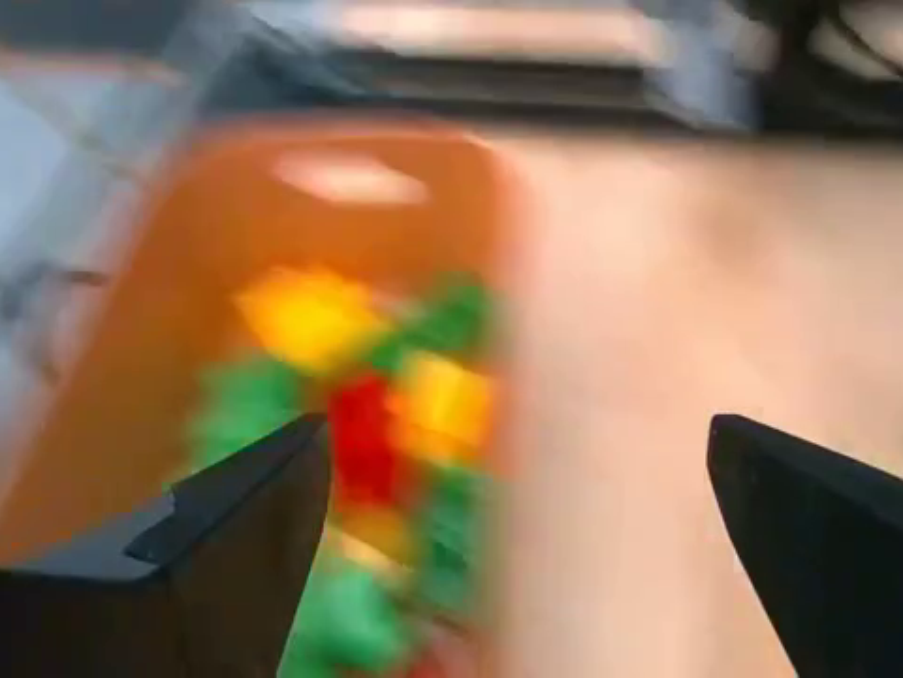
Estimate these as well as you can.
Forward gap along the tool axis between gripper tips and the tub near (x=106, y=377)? 14.4 centimeters.
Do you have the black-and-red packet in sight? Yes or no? No.
